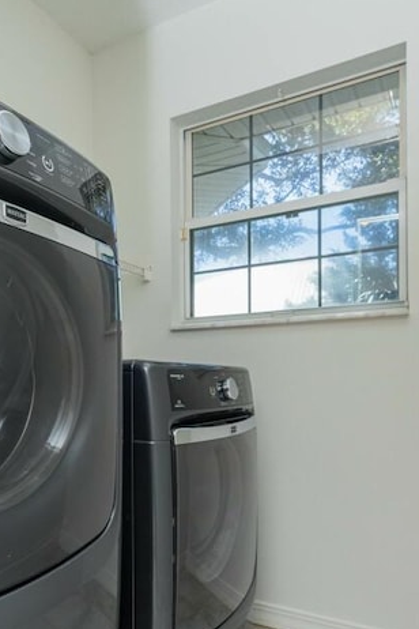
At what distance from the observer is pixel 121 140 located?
7.50 feet

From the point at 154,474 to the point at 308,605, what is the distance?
110cm

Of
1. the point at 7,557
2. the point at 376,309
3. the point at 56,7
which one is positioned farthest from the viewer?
the point at 56,7

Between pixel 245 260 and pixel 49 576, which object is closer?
pixel 49 576

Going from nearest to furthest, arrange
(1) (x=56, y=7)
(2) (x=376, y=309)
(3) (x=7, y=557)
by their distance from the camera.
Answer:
1. (3) (x=7, y=557)
2. (2) (x=376, y=309)
3. (1) (x=56, y=7)

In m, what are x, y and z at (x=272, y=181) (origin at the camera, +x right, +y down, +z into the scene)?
(0.23, -0.50, 2.11)

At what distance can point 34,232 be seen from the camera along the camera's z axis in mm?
689

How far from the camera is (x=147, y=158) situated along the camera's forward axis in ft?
7.27

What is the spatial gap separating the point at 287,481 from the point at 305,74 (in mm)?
1467

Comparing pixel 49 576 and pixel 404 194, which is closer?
pixel 49 576

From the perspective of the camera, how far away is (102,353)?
82 cm

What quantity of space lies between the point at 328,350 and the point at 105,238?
114 cm

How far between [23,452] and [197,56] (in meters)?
1.95

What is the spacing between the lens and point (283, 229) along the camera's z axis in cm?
205

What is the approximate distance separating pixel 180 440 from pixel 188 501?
148mm

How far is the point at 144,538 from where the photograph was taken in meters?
0.99

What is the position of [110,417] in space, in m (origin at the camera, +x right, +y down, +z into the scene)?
(-0.18, 0.18, 0.83)

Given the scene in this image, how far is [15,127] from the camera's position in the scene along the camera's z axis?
673mm

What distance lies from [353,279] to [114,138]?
1.22 m

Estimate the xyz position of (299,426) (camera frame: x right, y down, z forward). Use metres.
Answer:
(0.32, 0.42, 1.81)

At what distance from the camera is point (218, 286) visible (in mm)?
2117

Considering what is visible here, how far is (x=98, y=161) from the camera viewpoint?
7.68 feet

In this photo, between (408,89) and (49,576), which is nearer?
(49,576)
